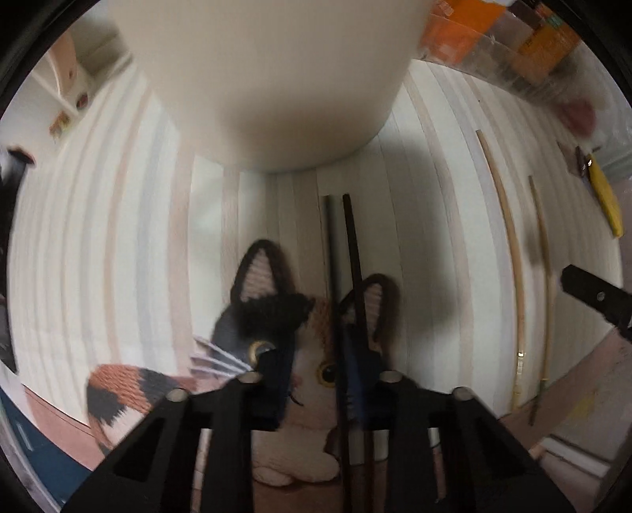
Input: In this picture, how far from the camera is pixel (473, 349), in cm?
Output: The camera sees pixel (473, 349) at a depth of 15.2 centimetres.
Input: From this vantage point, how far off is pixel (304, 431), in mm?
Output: The camera is separated from pixel (304, 431) by 140 millimetres.
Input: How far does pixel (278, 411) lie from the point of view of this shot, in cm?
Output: In camera coordinates, pixel (278, 411) has a depth of 6.9 centimetres.
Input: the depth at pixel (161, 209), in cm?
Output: Pixel (161, 209) has a depth from the camera of 15.0 centimetres.
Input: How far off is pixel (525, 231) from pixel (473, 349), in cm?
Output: From pixel (473, 349) to pixel (525, 231) it is 12.4 centimetres.
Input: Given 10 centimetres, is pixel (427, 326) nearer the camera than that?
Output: No
